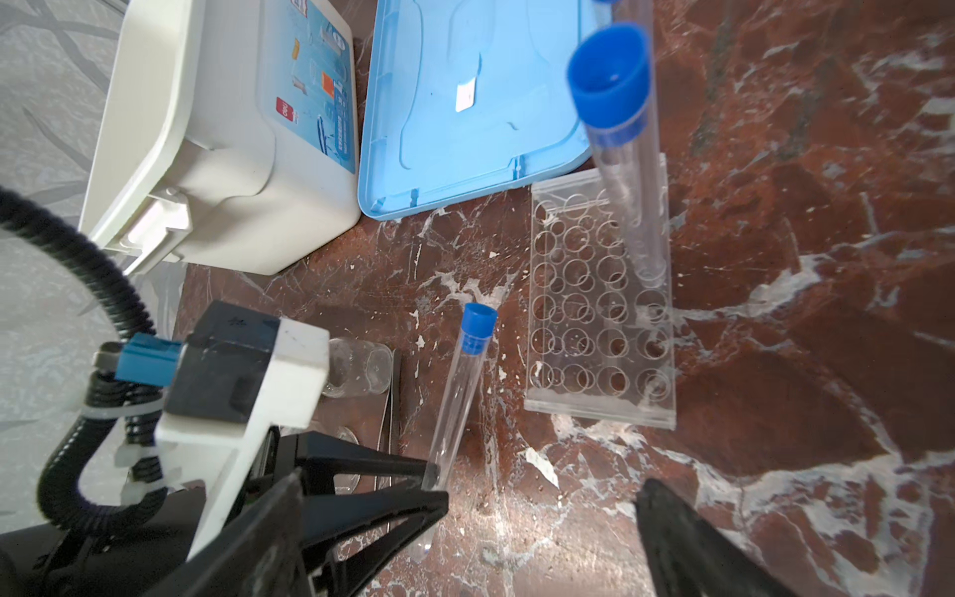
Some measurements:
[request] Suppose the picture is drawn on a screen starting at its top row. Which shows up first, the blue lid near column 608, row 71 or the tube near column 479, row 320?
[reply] The blue lid.
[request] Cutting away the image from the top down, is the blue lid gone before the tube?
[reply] Yes.
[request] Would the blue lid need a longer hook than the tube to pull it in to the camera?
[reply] No.
